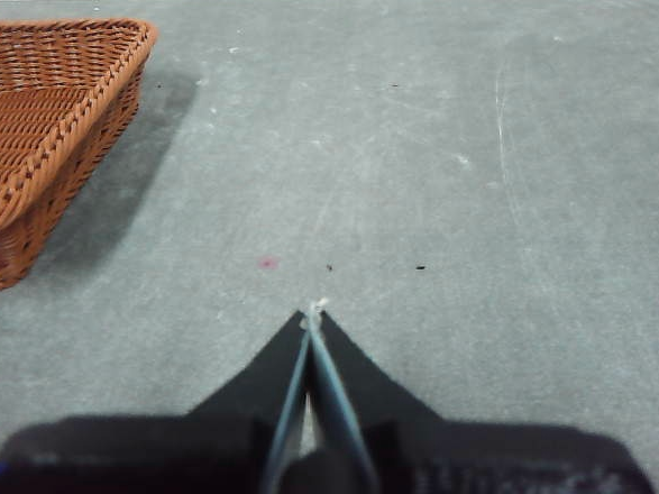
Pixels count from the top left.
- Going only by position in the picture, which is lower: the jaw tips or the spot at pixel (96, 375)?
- the spot at pixel (96, 375)
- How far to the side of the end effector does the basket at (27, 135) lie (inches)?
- 8.9 in left
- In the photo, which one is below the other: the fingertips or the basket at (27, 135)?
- the fingertips
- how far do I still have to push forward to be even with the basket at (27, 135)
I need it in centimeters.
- 28.3 cm
